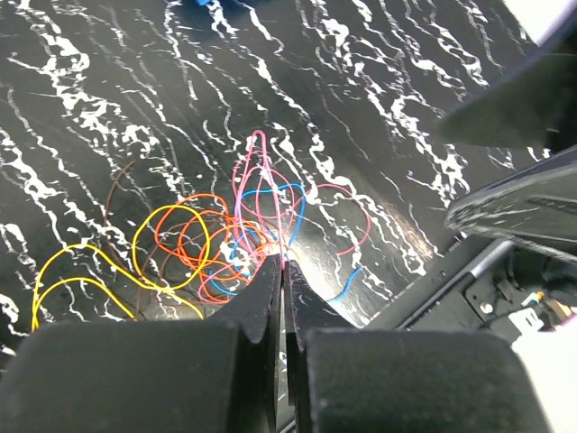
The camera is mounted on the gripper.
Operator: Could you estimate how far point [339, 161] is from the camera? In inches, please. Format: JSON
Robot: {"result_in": 19.0}
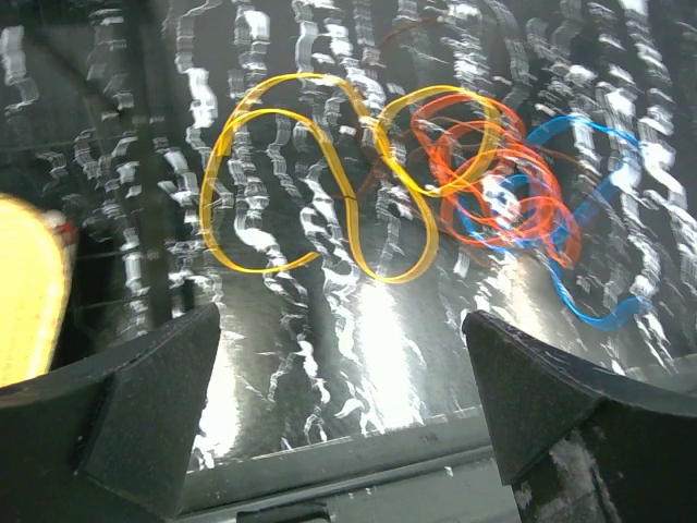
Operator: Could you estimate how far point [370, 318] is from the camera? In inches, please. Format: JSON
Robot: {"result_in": 14.1}
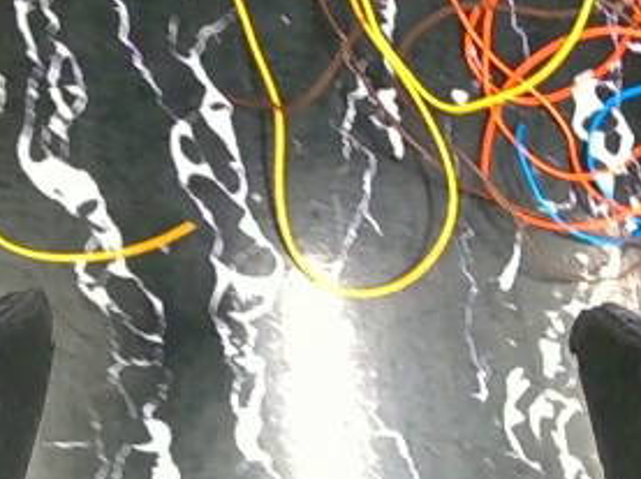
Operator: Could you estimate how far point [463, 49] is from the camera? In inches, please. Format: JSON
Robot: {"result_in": 14.3}
